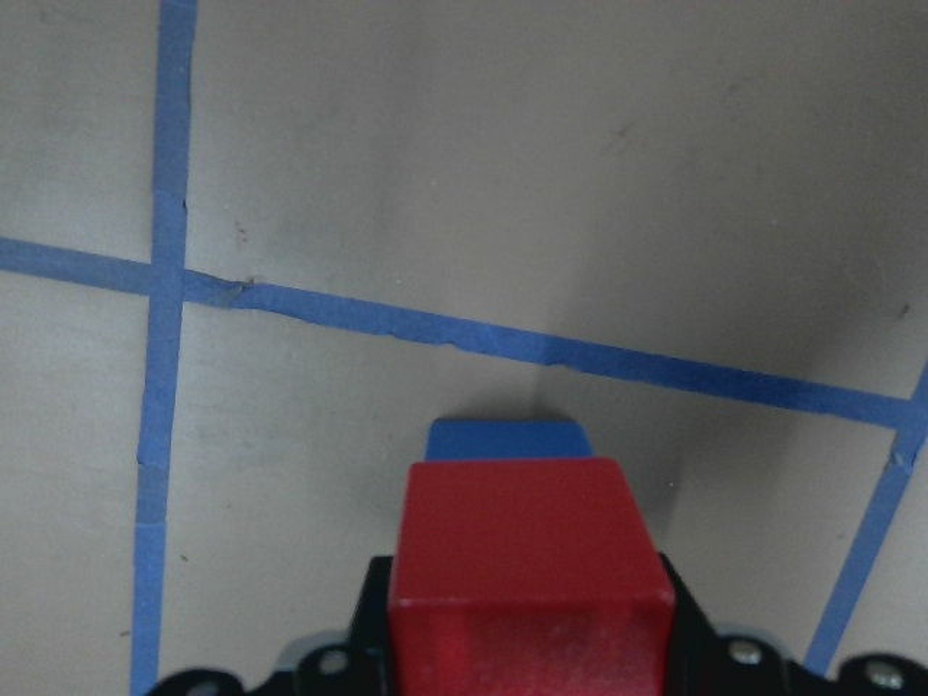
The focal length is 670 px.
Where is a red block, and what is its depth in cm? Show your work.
Location: (529, 586)
Endpoints: (392, 577), (667, 577)
Size in pixels = 667 - 392 = 275 px
Physical size ~ 5.0 cm
Depth = focal length * physical size / size in pixels = 670 * 5.0 / 275 = 12.2 cm
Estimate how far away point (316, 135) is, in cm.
19.0
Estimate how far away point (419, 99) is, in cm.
18.7
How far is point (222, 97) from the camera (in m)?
0.19
